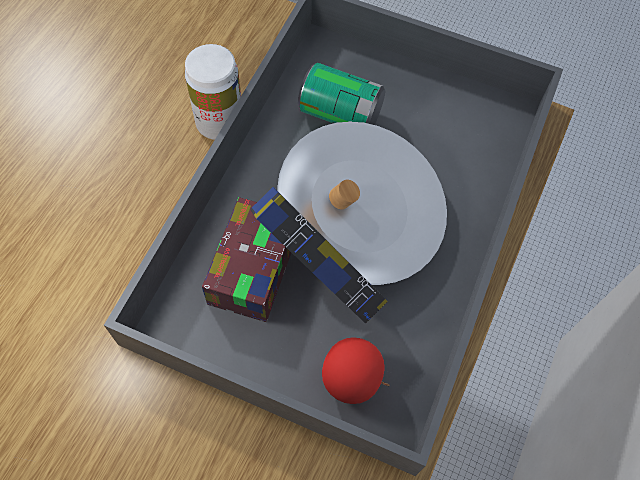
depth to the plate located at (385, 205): 95.9 centimetres
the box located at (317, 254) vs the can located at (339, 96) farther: the can
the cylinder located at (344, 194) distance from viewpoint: 91.2 centimetres
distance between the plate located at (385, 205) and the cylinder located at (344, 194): 7.5 centimetres
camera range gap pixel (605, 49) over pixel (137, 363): 130.7 centimetres
